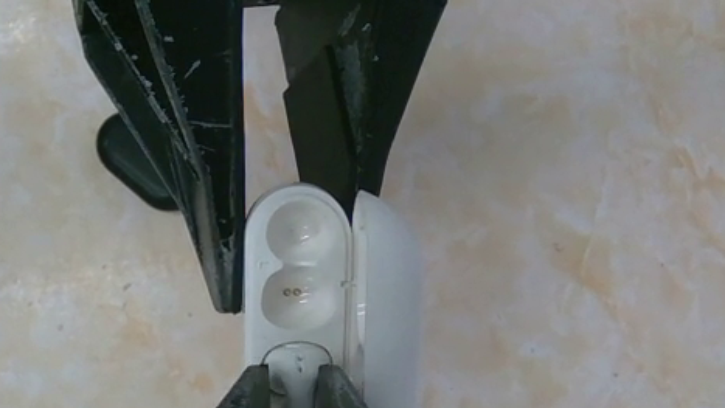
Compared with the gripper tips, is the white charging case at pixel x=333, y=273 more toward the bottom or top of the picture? top
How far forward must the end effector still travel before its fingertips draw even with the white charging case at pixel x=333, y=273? 0.018 m
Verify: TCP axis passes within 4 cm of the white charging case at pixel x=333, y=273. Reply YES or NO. YES
